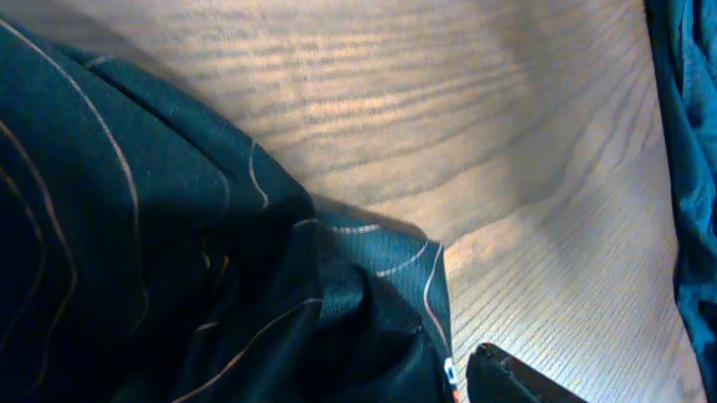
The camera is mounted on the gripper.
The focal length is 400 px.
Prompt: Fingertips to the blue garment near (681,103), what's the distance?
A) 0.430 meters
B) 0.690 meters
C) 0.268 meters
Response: A

